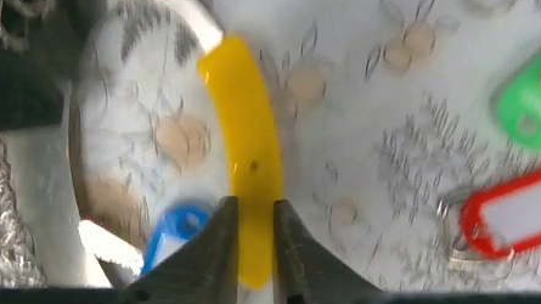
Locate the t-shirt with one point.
t-shirt not visible
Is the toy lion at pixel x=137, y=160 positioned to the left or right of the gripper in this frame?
not in this picture
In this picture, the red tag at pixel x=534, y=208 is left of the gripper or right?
right
